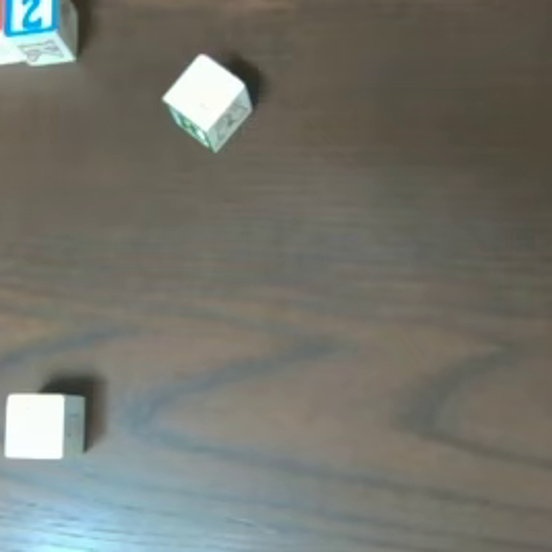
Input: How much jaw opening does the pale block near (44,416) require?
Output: About 3.8 centimeters
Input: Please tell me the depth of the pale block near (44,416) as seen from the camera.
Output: About 31.9 centimeters
